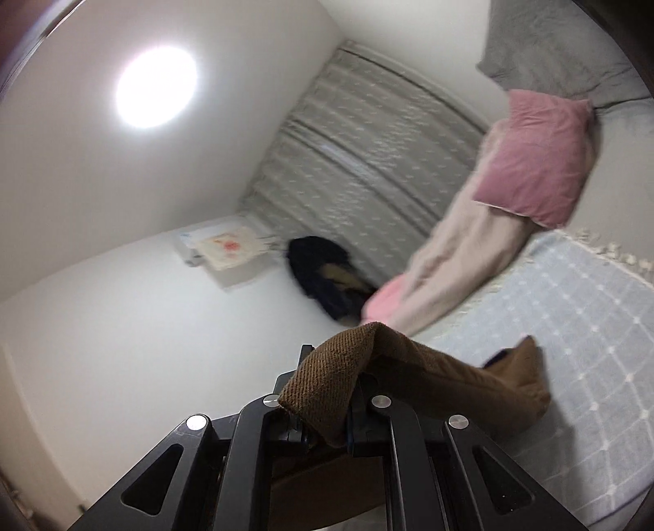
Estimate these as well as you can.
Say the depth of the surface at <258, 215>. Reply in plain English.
It's roughly 3.09 m from the lens.
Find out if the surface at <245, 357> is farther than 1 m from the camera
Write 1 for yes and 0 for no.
1
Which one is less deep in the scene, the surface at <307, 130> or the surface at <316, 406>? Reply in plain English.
The surface at <316, 406> sits closer.
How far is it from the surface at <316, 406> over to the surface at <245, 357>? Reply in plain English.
The distance is about 1.98 m.
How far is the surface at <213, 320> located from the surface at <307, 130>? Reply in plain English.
I get 2.31 m.
